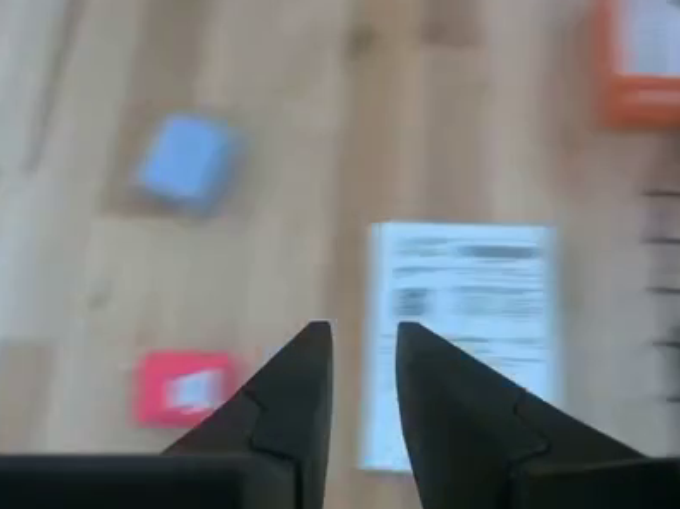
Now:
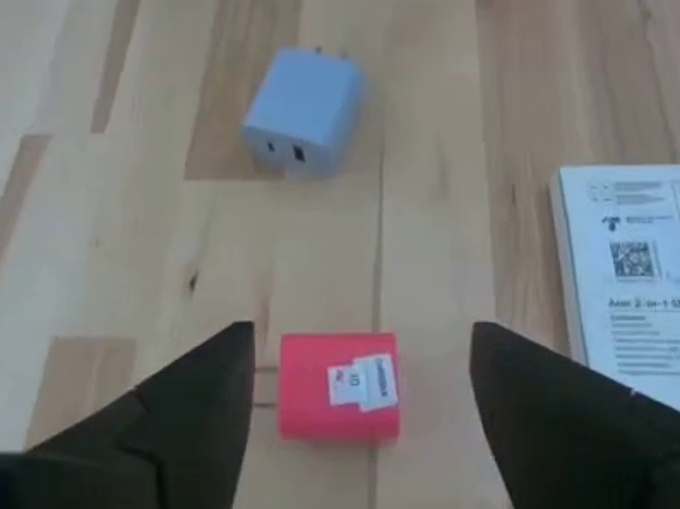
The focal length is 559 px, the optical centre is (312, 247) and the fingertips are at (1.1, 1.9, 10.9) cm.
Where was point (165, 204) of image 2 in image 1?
[80, 236]
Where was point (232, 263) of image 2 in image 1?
[129, 286]
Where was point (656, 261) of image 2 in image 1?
[430, 303]
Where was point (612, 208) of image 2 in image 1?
[406, 259]
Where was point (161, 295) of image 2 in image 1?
[73, 311]
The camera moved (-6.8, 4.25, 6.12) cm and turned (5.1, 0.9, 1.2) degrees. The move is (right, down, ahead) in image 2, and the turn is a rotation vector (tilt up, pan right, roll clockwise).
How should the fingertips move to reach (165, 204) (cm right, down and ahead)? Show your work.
In image 1: (80, 236)
Lens distortion: small
Corrected for the turn = (80, 236) rotated by (-5.1, -0.9, -1.2) degrees = (69, 291)
Parallax in x = 69 - 165 = -96 px
Pixels from centre = 69 - 312 = -243 px
Depth = (focal length * move right - pixels from centre * move ahead) / parallax = (559 * (-6.8) - (-243) * 6.12) / (-96) = (-3801.2 - (-1487.16)) / (-96) = -2314.04 / (-96) = 24.1 cm
Right of the camera = (x - centre x) * depth / focal length = (165 - 312) * 24.1 / 559 = -6.3 cm
Down from the camera = (y - centre y) * depth / focal length = (204 - 247) * 24.1 / 559 = -1.9 cm
From the fingertips = (right, down, depth) - fingertips = (-6.3, -1.9, 24.1) - (1.1, 1.9, 10.9) = (-7.4, -3.8, 13.2) cm
Between the fingers? no
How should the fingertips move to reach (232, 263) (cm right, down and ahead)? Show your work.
In image 1: (129, 286)
Lens distortion: small
Corrected for the turn = (129, 286) rotated by (-5.1, -0.9, -1.2) degrees = (119, 341)
Parallax in x = 119 - 232 = -113 px
Pixels from centre = 119 - 312 = -193 px
Depth = (focal length * move right - pixels from centre * move ahead) / parallax = (559 * (-6.8) - (-193) * 6.12) / (-113) = (-3801.2 - (-1181.16)) / (-113) = -2620.04 / (-113) = 23.2 cm
Right of the camera = (x - centre x) * depth / focal length = (232 - 312) * 23.2 / 559 = -3.3 cm
Down from the camera = (y - centre y) * depth / focal length = (263 - 247) * 23.2 / 559 = 0.7 cm
From the fingertips = (right, down, depth) - fingertips = (-3.3, 0.7, 23.2) - (1.1, 1.9, 10.9) = (-4.4, -1.2, 12.3) cm
Between the fingers? no
